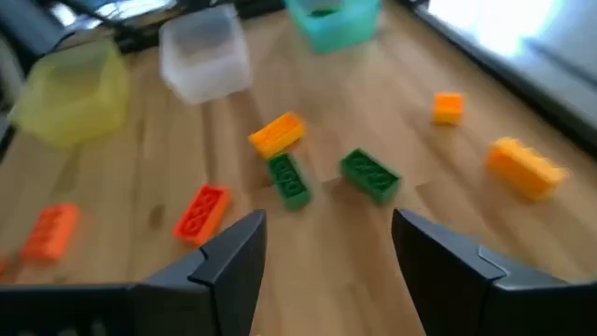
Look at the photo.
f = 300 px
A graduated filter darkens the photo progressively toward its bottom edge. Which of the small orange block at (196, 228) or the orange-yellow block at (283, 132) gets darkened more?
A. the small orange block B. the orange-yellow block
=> A
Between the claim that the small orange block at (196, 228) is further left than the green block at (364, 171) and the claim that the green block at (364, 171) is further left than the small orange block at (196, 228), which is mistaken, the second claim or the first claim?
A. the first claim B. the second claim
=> B
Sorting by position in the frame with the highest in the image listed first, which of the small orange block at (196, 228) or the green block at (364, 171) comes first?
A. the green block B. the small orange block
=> A
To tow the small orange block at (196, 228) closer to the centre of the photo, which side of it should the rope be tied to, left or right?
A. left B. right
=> B
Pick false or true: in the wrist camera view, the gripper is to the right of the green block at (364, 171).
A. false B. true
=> A
